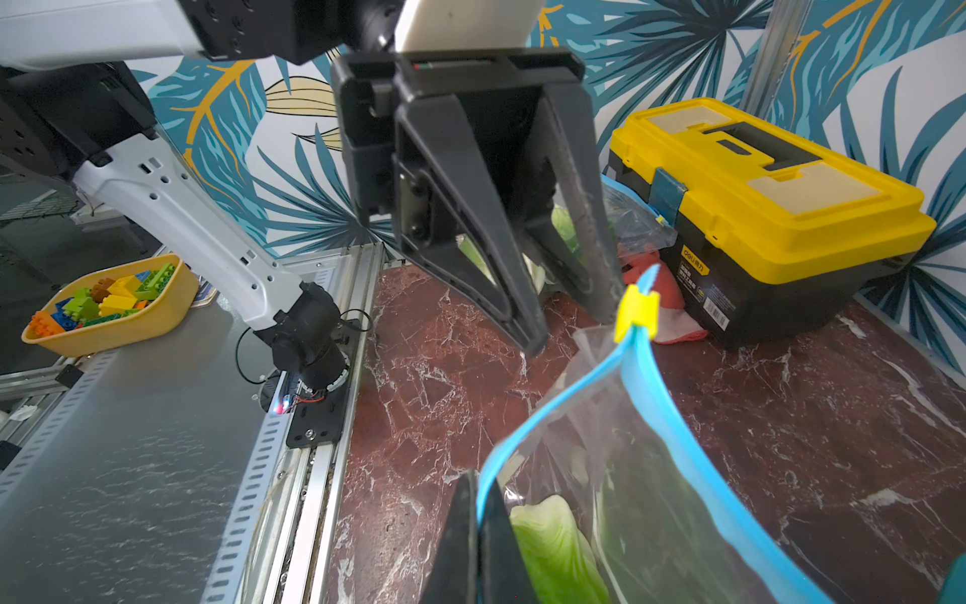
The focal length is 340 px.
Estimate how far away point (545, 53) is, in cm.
13.9
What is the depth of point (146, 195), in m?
0.304
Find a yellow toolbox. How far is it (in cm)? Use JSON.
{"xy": [793, 223], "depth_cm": 32.6}
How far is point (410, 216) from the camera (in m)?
0.137
